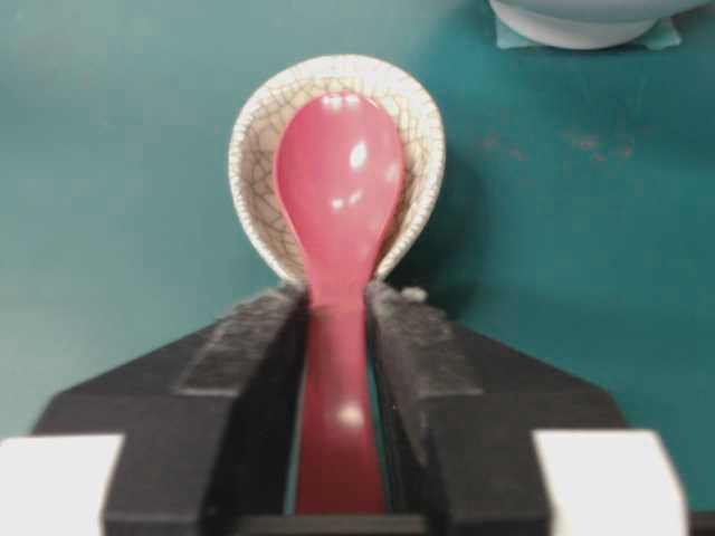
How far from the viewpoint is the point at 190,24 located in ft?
0.952

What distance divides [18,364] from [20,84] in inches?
4.90

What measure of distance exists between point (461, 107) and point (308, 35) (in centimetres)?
7.1

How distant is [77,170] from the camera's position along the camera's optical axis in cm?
24.8

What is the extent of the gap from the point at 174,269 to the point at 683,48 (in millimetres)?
196

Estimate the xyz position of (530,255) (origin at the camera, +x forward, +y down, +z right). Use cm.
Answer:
(21.6, -0.7, 5.3)

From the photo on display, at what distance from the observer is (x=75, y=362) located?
8.10 inches

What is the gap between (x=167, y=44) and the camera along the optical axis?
28.4cm

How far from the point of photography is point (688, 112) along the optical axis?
24.4 centimetres

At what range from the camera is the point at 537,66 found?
263 mm

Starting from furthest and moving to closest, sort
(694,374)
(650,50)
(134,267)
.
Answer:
(650,50), (134,267), (694,374)

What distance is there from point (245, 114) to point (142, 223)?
0.165 ft

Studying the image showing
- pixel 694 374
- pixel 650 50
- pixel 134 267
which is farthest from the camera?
pixel 650 50

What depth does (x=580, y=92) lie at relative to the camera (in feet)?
0.833

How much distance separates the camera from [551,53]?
26.6 centimetres

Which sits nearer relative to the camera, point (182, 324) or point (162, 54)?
point (182, 324)

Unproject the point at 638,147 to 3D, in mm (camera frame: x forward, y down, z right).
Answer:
(237, -43, 93)

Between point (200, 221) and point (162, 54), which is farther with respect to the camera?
point (162, 54)

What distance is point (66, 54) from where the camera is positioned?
0.284m

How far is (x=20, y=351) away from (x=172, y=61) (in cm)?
12.7

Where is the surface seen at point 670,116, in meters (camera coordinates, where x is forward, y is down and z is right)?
(0.244, -0.054, 0.107)

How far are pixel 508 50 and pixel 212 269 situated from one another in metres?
0.138
